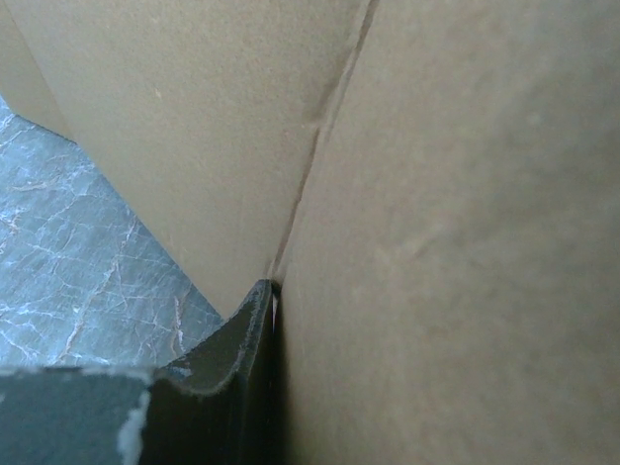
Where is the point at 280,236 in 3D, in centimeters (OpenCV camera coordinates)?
(-1.0, 0.1, 13.4)

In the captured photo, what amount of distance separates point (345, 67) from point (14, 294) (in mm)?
240

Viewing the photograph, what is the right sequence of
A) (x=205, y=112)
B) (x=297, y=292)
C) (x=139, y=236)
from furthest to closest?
(x=139, y=236)
(x=205, y=112)
(x=297, y=292)

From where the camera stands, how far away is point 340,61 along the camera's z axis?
0.088m

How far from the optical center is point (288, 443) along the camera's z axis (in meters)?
0.087

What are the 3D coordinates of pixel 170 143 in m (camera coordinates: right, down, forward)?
(-0.051, -0.032, 0.154)

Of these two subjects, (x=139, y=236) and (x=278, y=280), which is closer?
(x=278, y=280)

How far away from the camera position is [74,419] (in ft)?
0.099

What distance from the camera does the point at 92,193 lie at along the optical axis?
271 millimetres

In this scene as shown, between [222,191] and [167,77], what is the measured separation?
0.040 m

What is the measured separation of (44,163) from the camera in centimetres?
27.2

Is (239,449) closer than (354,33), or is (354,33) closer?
(239,449)

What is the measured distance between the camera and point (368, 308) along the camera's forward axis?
6.5cm

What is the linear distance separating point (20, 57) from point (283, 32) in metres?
0.206

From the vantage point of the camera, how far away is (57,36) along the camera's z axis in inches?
6.83

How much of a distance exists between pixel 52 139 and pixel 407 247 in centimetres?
29.7

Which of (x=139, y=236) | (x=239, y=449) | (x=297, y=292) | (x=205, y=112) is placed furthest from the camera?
(x=139, y=236)

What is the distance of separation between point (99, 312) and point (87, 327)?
0.011m

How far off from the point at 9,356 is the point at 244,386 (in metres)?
0.226

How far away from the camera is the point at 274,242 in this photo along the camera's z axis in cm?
13.8

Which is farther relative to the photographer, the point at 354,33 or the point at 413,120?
the point at 354,33

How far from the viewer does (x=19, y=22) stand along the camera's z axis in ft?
0.637

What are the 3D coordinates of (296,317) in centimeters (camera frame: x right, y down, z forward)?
(-0.3, 2.0, 10.0)
